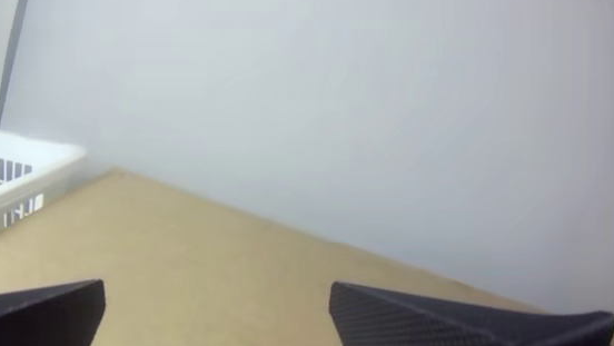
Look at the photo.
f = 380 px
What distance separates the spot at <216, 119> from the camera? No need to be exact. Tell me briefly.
The z-distance from the camera to the spot at <216, 119> is 0.65 meters.
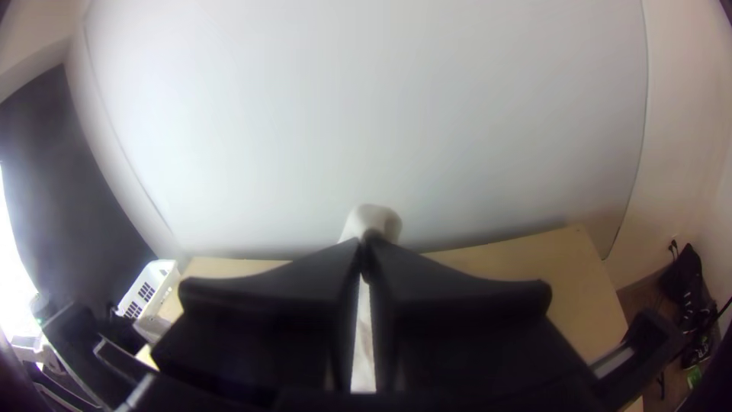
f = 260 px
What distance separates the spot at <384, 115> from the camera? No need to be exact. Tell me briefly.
The z-distance from the camera to the spot at <384, 115> is 0.53 meters.
